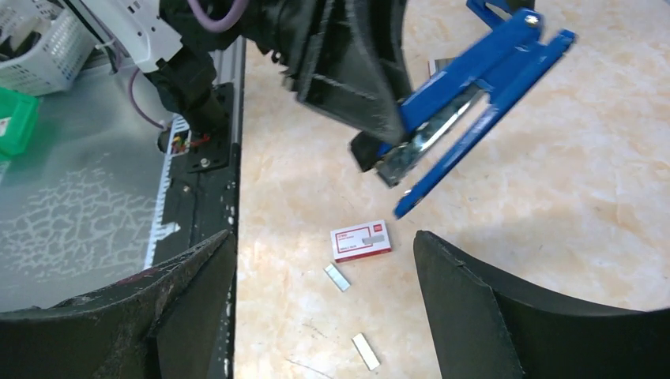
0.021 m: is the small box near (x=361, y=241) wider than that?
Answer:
yes
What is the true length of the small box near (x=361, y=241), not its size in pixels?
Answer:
0.069 m
